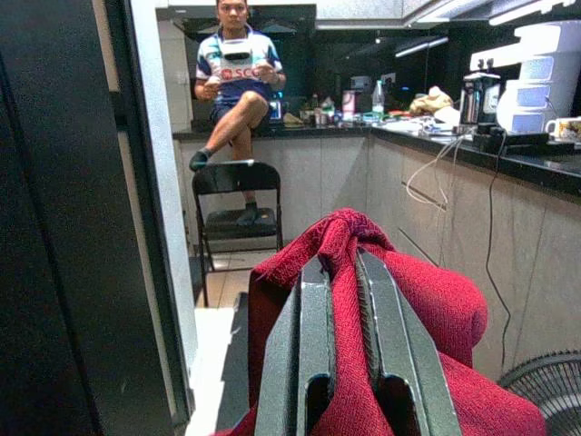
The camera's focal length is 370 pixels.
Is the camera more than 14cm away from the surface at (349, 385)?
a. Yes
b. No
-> b
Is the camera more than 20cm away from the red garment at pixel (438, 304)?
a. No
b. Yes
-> a
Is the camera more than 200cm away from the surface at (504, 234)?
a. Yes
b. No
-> b
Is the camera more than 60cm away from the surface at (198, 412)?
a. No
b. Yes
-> b
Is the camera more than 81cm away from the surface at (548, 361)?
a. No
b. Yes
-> a
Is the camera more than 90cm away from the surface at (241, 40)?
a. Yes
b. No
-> a
